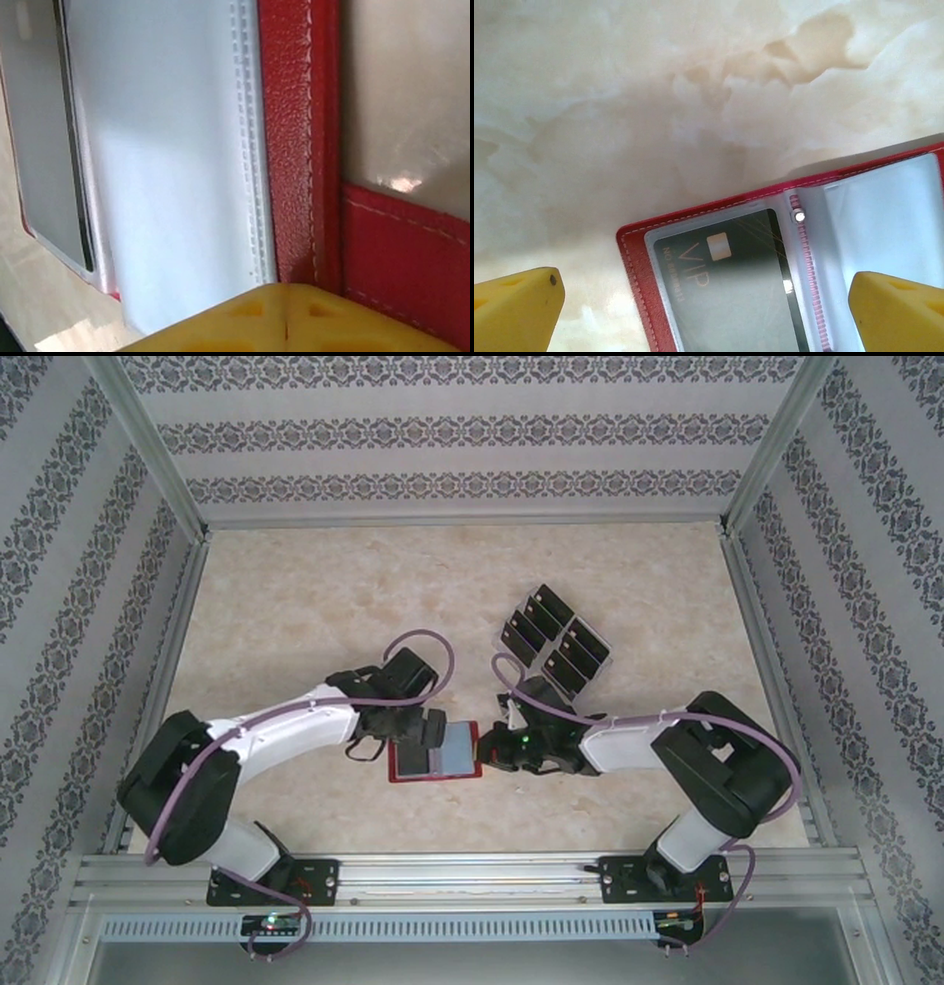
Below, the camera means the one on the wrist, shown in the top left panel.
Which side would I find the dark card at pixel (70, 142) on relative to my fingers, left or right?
Left
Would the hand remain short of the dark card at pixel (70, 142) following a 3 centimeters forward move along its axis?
Yes
